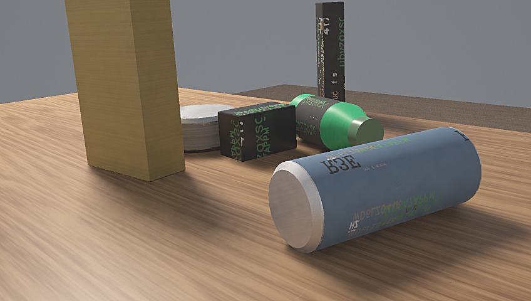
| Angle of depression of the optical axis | 15 degrees |
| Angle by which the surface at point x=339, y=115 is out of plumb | 45 degrees |
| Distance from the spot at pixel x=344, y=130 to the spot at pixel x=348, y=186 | 19 cm |
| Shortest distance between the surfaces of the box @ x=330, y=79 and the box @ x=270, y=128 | 11 cm |
